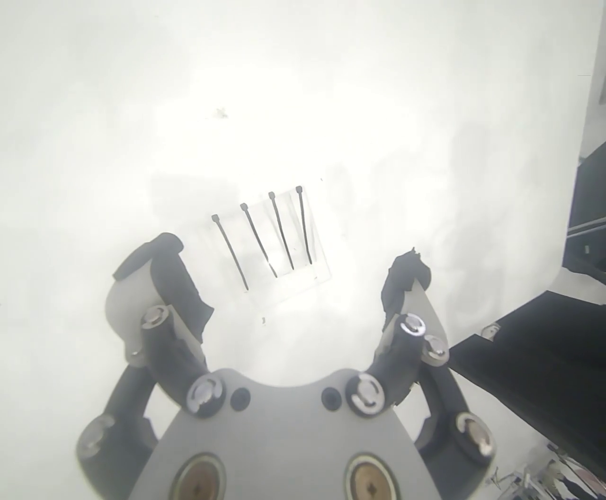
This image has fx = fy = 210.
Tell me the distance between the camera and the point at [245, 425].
Approximately 0.053 m.
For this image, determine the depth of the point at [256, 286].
Approximately 0.230 m.
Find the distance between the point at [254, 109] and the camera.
Approximately 0.186 m.
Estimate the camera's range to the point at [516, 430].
Approximately 2.180 m.
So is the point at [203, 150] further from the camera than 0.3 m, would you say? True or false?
False.
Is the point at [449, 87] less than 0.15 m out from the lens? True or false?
False.
